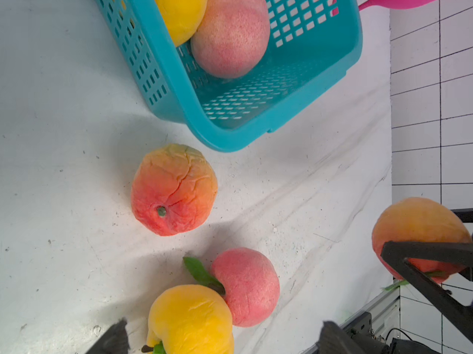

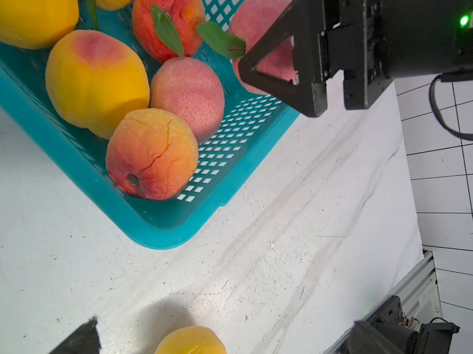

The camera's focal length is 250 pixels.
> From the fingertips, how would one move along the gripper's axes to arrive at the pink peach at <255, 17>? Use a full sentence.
Relative to the jaws and in their own frame, the pink peach at <255, 17> is 0.032 meters right, 0.113 meters up and 0.176 meters forward.
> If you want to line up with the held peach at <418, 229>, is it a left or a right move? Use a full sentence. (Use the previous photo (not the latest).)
In the photo, the held peach at <418, 229> is found to the right of the gripper.
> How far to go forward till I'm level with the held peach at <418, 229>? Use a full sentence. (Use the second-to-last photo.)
Counting only the direction the gripper points, the held peach at <418, 229> is ahead of the jaw tips by 0.099 meters.
